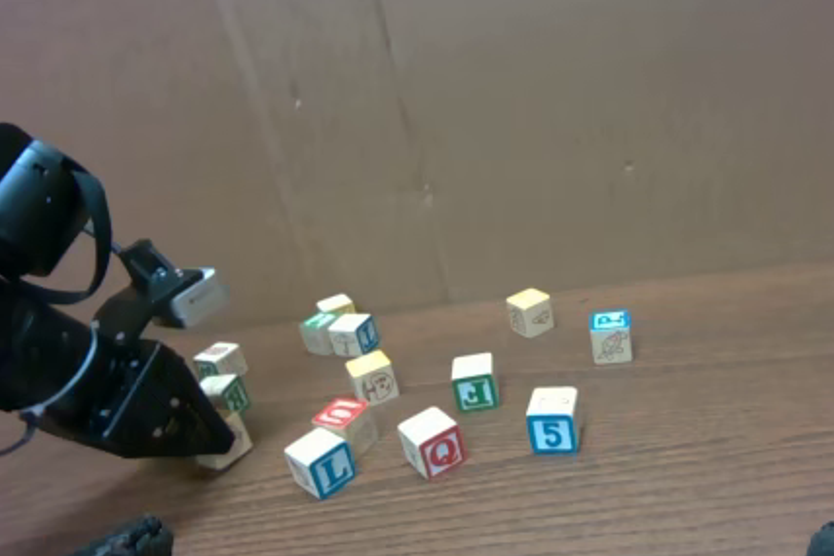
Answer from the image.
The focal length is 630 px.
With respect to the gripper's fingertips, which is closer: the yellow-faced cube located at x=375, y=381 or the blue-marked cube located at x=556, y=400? blue-marked cube
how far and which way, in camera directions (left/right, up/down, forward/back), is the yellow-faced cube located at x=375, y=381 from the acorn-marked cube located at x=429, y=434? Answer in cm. left: 5.3; up: 2.4; forward: 9.2
